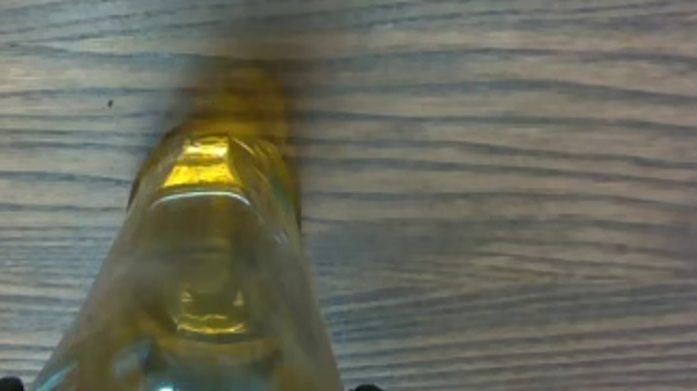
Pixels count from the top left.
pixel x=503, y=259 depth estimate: 8 inches.
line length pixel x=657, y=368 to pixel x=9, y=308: 7 inches.
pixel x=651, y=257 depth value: 8 inches.
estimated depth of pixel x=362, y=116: 7 inches.
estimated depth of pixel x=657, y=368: 9 inches.
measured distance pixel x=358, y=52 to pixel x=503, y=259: 3 inches.
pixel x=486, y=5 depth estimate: 7 inches.
